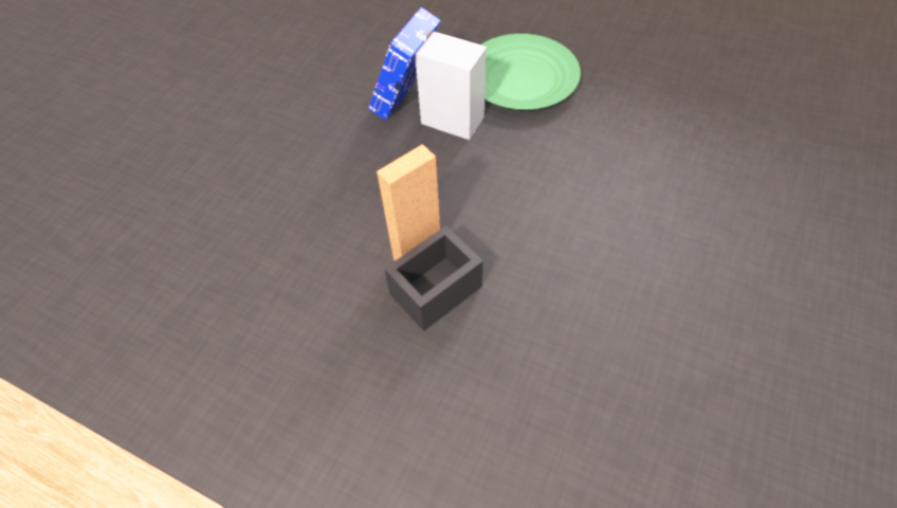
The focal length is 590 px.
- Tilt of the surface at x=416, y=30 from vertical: 67°
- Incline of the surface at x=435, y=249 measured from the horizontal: 89°
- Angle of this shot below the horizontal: 56°
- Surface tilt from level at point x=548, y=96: 23°
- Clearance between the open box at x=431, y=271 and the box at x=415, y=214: 12 millimeters
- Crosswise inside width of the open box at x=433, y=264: 42 millimeters
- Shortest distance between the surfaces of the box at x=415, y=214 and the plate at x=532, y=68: 215 millimeters
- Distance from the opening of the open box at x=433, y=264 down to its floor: 45 millimeters
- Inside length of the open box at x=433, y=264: 65 millimeters
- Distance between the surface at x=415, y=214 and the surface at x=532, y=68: 364 millimeters
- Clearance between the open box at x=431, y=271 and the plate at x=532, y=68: 230 millimeters
